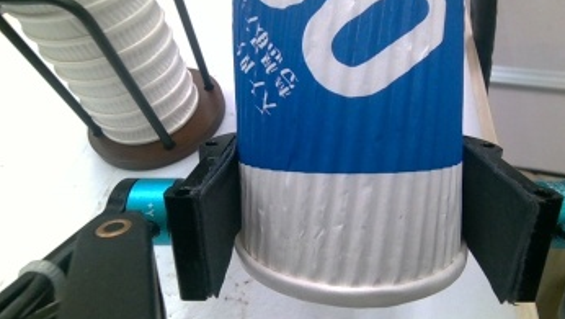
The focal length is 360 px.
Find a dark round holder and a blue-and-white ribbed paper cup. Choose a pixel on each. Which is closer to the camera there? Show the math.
Dark round holder: pixel (131, 157), depth ≈ 25.6 cm
Blue-and-white ribbed paper cup: pixel (348, 25), depth ≈ 7.0 cm
Compare the depths: 7.0 < 25.6
Closer to the camera: blue-and-white ribbed paper cup
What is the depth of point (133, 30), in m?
0.207
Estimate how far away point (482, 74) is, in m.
0.318
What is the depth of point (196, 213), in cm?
7.3
